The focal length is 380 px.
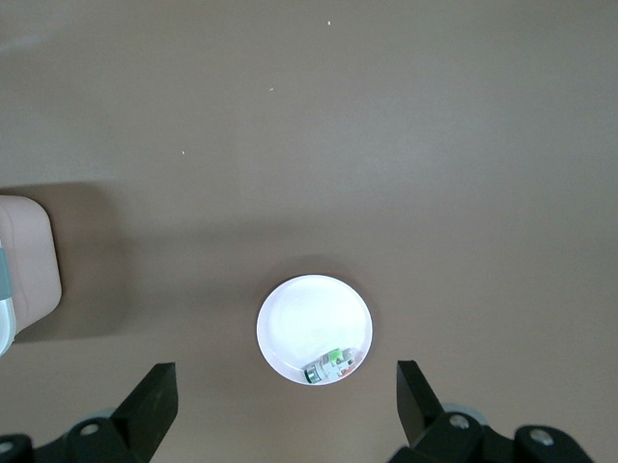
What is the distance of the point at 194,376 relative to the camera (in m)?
0.627

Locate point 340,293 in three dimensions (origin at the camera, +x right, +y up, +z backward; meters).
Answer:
(0.047, -0.097, -0.597)

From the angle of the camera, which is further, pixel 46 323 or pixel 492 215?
pixel 46 323

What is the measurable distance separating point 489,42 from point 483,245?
30.5 cm

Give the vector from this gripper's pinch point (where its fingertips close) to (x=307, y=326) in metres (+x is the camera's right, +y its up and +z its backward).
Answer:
(0.005, -0.092, -0.443)

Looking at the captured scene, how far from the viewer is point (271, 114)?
57.0 centimetres

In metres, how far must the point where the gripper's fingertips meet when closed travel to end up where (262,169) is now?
0.451

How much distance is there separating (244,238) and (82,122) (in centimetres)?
30.9

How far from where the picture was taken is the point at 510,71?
1.819ft

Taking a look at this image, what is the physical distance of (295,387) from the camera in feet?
2.054

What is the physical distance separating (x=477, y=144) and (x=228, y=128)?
383 millimetres

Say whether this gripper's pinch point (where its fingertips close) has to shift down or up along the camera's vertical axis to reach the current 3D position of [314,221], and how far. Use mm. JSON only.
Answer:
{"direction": "up", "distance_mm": 78}

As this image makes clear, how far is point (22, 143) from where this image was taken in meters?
0.582

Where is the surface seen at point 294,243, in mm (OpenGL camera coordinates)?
(-25, -17, -595)

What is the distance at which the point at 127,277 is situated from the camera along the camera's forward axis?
0.607 metres

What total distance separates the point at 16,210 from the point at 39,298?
131mm

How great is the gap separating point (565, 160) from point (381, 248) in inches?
12.25

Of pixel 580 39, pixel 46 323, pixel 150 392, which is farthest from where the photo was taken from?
pixel 46 323

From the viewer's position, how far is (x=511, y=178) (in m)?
0.575

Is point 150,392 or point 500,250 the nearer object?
point 150,392

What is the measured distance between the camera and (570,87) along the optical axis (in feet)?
1.822

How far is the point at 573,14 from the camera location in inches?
21.35

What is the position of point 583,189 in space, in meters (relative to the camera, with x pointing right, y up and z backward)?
(0.423, 0.068, -0.574)

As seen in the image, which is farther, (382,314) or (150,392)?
(382,314)

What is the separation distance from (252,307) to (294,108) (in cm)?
32.2

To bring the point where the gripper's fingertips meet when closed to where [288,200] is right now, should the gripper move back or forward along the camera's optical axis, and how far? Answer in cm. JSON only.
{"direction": "forward", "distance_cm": 42.2}

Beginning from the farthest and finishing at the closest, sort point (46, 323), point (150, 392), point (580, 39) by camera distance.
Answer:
point (46, 323), point (580, 39), point (150, 392)
